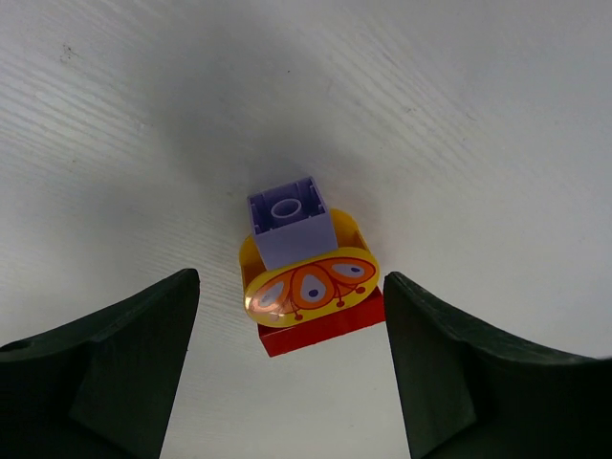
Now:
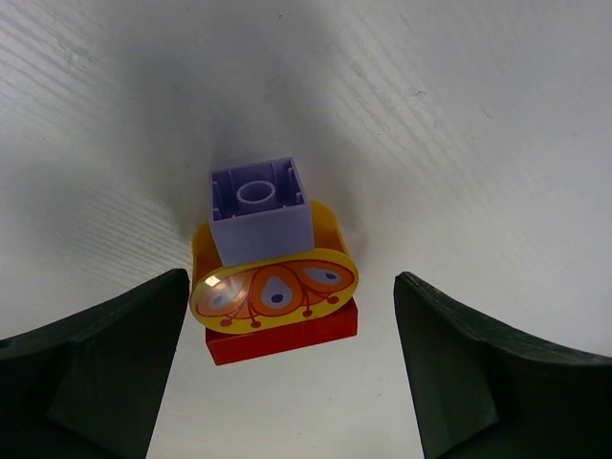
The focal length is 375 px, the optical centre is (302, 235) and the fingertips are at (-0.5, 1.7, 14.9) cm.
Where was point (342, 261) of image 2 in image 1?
[363, 256]
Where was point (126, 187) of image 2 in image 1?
[183, 217]
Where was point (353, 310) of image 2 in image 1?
[379, 297]
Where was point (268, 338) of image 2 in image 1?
[310, 328]
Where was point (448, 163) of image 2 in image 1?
[446, 163]
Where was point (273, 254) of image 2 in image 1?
[305, 256]
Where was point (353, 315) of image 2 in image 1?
[379, 302]
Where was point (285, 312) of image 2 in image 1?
[321, 304]
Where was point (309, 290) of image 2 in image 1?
[339, 283]
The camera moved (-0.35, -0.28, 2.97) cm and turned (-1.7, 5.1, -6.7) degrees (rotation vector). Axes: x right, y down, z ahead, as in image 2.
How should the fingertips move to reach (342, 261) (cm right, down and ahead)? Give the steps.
Match in image 1: (363, 256)
Lens distortion: small
With the camera's turn undone = (363, 256) rotated by (1.7, -5.1, 6.7) degrees = (327, 250)
Disparity in x = 327 - 342 = -15 px
Pixels from centre = 327 - 302 = 25 px
Depth = (focal length · move right - pixels from centre · move ahead) / disparity = (375 · (-0.35) - 25 · 2.97) / (-15) = (-131.25 - 74.25) / (-15) = -205.5 / (-15) = 13.7 cm
Right of the camera = (x - centre x) · depth / focal length = (342 - 302) · 13.7 / 375 = 1.5 cm
Down from the camera = (y - centre y) · depth / focal length = (261 - 235) · 13.7 / 375 = 0.9 cm
From the fingertips = (right, down, depth) - fingertips = (1.5, 0.9, 13.7) - (-0.5, 1.7, 14.9) = (2.0, -0.8, -1.2) cm
Would closing now pinch that exact spot? maybe
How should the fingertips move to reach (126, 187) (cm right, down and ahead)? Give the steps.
Match in image 1: (183, 217)
Lens distortion: small
With the camera's turn undone = (183, 217) rotated by (1.7, -5.1, 6.7) degrees = (149, 189)
Disparity in x = 149 - 126 = 23 px
Pixels from centre = 149 - 302 = -153 px
Depth = (focal length · move right - pixels from centre · move ahead) / disparity = (375 · (-0.35) - (-153) · 2.97) / 23 = (-131.25 - (-454.41)) / 23 = 323.16 / 23 = 14.1 cm
Right of the camera = (x - centre x) · depth / focal length = (126 - 302) · 14.1 / 375 = -6.6 cm
Down from the camera = (y - centre y) · depth / focal length = (187 - 235) · 14.1 / 375 = -1.8 cm
From the fingertips = (right, down, depth) - fingertips = (-6.6, -1.8, 14.1) - (-0.5, 1.7, 14.9) = (-6.1, -3.5, -0.8) cm
Would closing now pinch that exact spot? no
